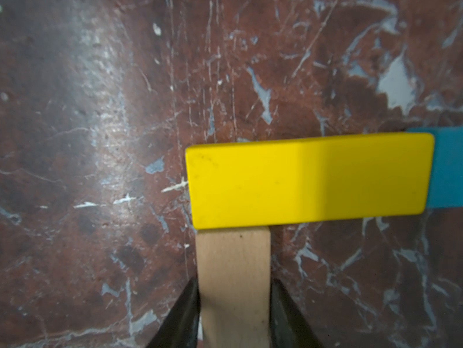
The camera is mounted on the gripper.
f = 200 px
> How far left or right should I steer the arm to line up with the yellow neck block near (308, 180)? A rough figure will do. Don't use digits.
Right: twenty-eight millimetres.
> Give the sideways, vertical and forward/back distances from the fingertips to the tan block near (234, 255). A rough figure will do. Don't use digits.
Left: zero millimetres, up: twenty-four millimetres and back: five millimetres.
